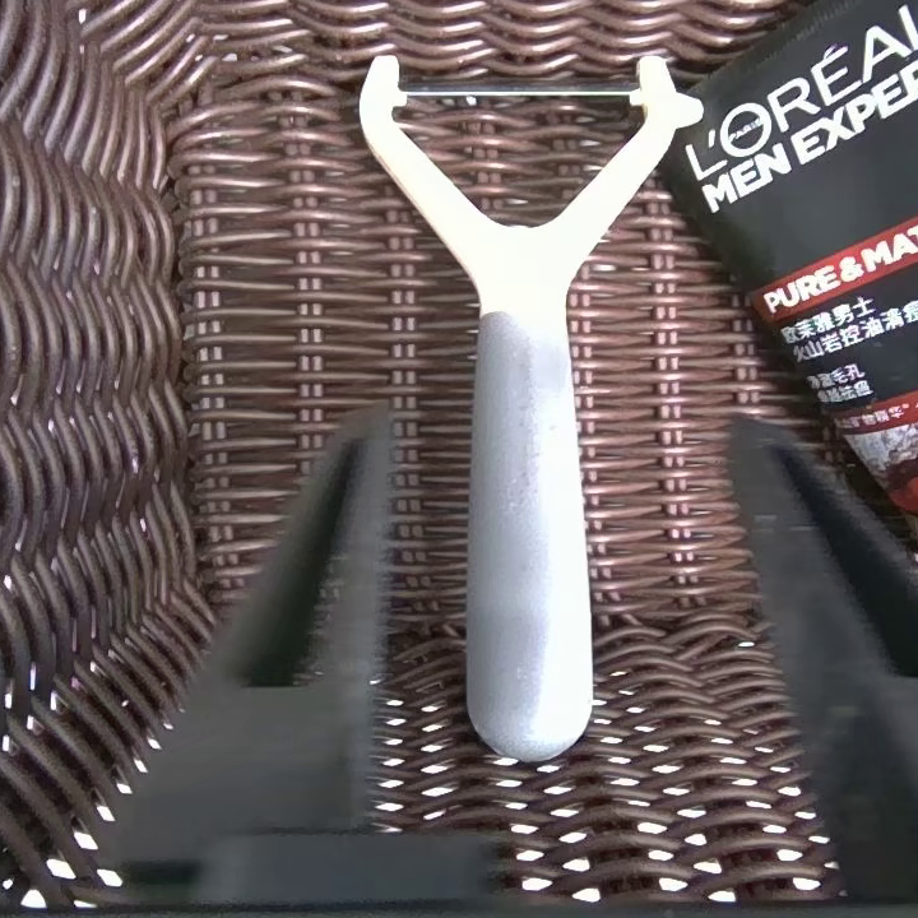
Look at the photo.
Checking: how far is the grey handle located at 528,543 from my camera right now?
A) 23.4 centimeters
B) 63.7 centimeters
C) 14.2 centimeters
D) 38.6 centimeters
C
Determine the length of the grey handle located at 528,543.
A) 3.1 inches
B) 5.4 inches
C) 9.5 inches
A
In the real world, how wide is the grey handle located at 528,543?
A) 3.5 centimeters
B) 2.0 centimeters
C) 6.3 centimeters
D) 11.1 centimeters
B
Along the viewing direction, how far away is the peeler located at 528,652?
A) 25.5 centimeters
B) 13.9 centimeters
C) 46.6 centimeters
B
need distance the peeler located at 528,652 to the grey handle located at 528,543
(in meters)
0.018 meters
